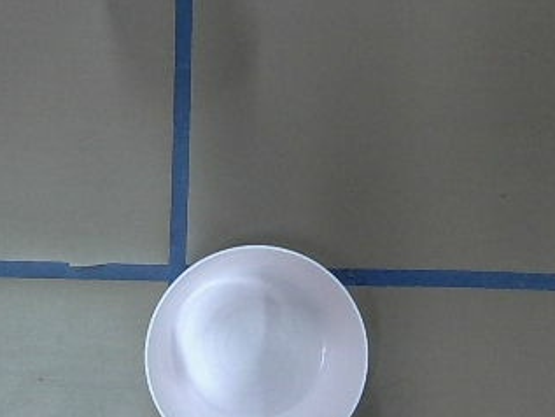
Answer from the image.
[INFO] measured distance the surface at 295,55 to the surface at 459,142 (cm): 10.9
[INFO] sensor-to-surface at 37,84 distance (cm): 47.0
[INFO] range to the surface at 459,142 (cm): 48.9
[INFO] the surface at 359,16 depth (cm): 48.7
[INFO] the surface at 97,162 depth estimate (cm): 47.1
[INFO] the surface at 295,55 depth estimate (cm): 48.3
